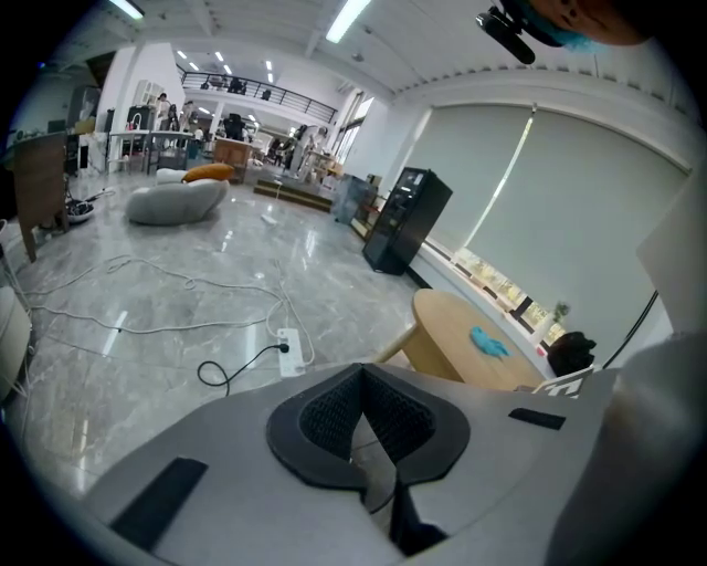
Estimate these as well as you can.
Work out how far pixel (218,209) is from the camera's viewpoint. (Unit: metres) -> Estimated at 1.329 m.
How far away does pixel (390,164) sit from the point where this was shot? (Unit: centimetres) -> Maybe 243.2 cm.
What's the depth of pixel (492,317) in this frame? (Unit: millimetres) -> Around 1127 mm.
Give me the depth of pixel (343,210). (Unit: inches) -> Around 102.4 in.
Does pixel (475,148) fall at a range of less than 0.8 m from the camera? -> No
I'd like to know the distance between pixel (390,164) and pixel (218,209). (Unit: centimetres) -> It comes to 256.7 cm.
